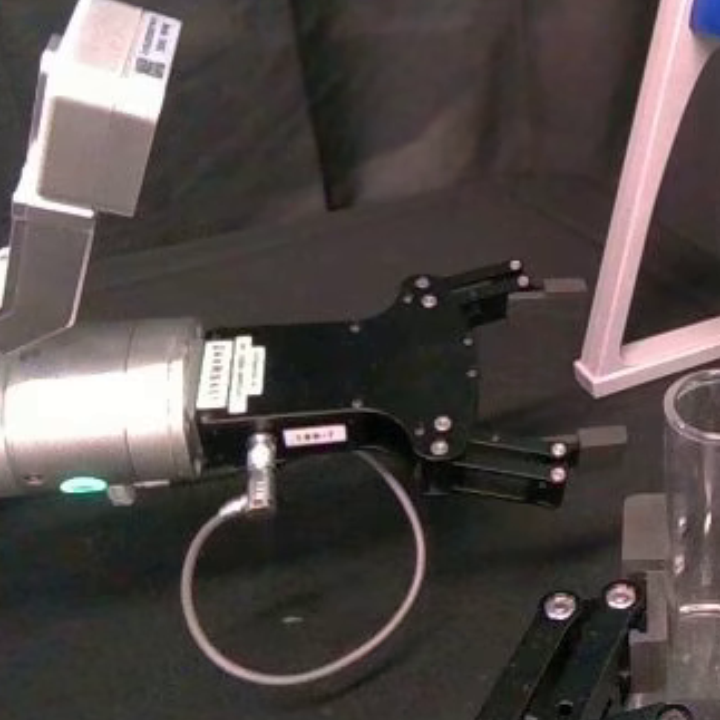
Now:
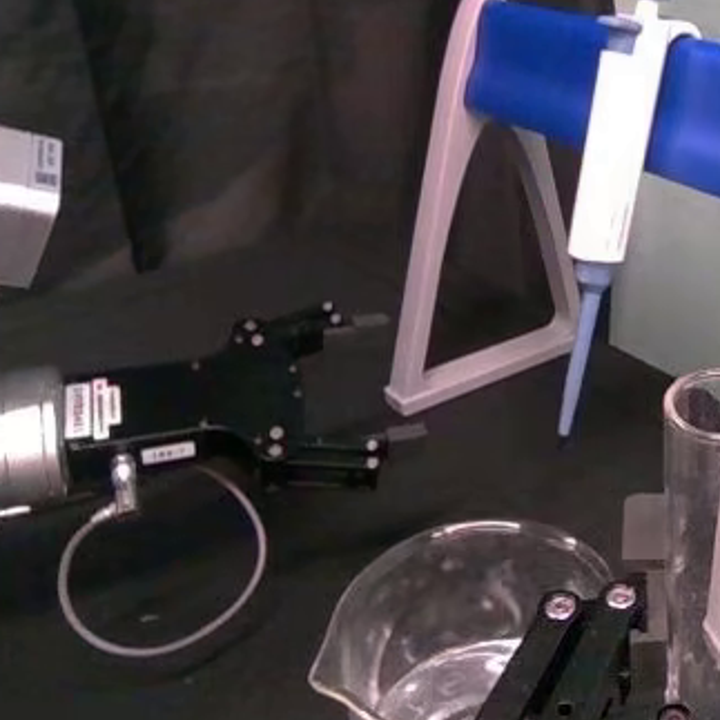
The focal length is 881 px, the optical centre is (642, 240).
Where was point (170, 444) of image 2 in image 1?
[317, 426]
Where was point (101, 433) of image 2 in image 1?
[238, 405]
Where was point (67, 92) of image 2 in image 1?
[266, 16]
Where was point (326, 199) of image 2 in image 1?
[523, 144]
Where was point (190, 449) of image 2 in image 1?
[340, 433]
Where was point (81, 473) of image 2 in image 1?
[216, 451]
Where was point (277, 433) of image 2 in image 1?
[443, 424]
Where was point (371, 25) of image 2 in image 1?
out of view
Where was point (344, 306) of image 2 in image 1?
[533, 267]
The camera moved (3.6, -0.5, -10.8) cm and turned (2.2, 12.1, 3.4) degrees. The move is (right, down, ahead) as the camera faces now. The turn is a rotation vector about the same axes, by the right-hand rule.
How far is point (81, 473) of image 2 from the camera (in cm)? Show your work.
Same point in image 1: (216, 451)
Lens distortion: too large to triangulate
Estimated depth ≈ 37.1 cm
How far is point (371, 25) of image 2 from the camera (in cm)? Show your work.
Same point in image 1: out of view, so can't triangulate
Estimated depth ≈ 83.8 cm
